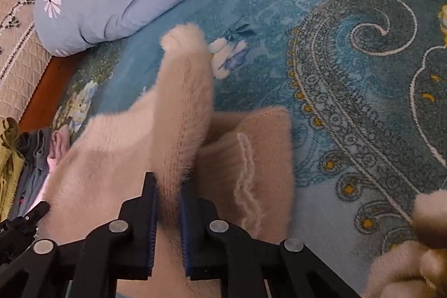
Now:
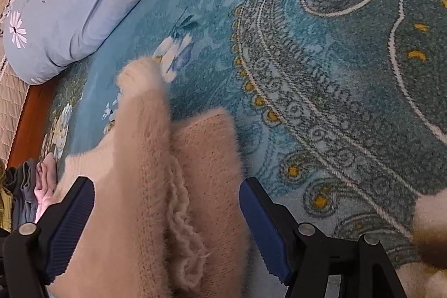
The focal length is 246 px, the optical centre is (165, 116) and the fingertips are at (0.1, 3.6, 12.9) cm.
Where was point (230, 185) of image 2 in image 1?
[285, 165]
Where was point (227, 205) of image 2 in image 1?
[282, 181]
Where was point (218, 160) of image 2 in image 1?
[279, 144]
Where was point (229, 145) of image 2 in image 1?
[287, 135]
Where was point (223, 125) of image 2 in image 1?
[284, 119]
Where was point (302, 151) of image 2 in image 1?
[338, 151]
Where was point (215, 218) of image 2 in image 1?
[272, 188]
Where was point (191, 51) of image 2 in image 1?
[246, 55]
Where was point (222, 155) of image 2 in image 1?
[281, 141]
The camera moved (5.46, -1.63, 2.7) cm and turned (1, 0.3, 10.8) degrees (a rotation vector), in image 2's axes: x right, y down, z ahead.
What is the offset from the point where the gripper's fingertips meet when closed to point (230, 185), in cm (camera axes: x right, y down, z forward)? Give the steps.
In image 1: (285, 165)
Lens distortion: too large to triangulate
Depth ≈ 13.9 cm
Right of the camera ≈ 3.9 cm
Down from the camera ≈ 4.1 cm
From the fingertips = (right, down, depth) - fingertips = (3.9, 4.1, 13.9) - (0.1, 3.6, 12.9) = (3.8, 0.5, 1.0) cm
Would the fingertips close on that exact spot? maybe
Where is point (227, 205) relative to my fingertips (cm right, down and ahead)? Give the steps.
In image 1: (282, 181)
Lens distortion: too large to triangulate
Depth ≈ 13.4 cm
Right of the camera ≈ 3.7 cm
Down from the camera ≈ 5.2 cm
From the fingertips = (right, down, depth) - fingertips = (3.7, 5.2, 13.4) - (0.1, 3.6, 12.9) = (3.6, 1.6, 0.5) cm
Would the fingertips close on that exact spot? maybe
